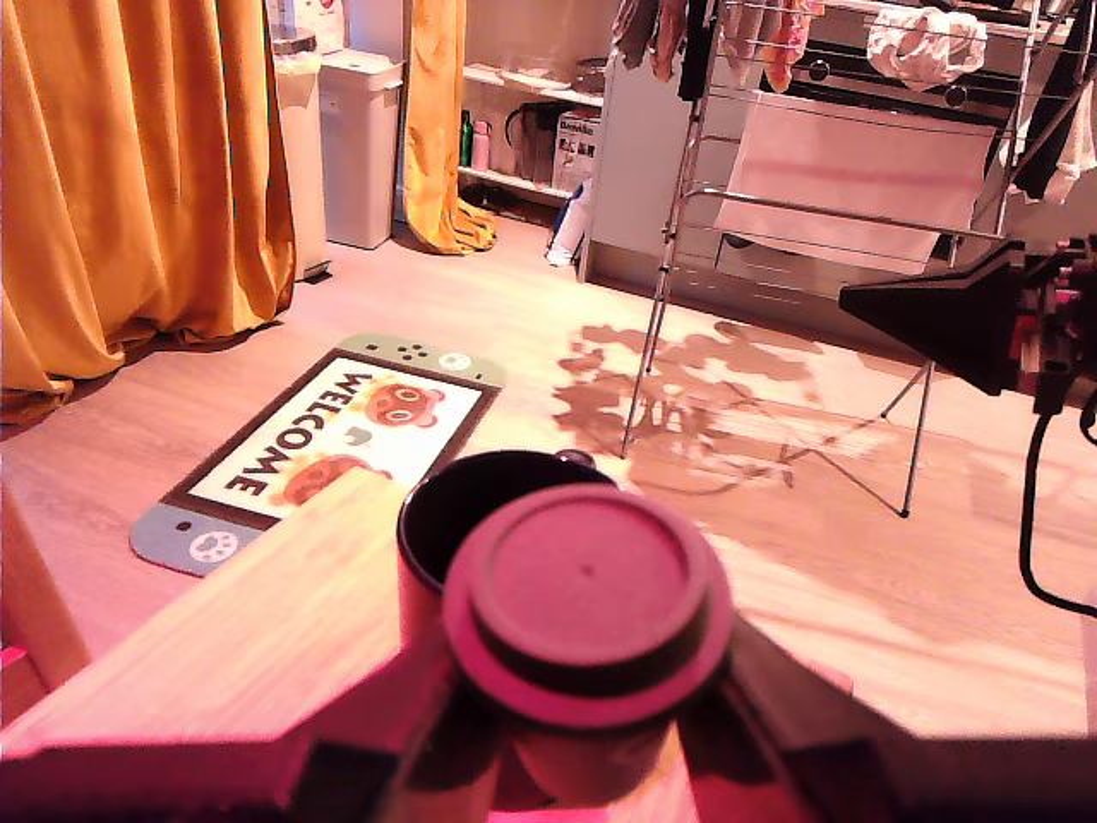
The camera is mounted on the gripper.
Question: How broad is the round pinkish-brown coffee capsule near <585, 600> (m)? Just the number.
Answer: 0.03

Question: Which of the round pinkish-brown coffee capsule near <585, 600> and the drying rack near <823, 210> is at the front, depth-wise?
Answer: round pinkish-brown coffee capsule

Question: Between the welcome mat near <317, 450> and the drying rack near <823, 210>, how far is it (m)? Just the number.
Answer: 1.15

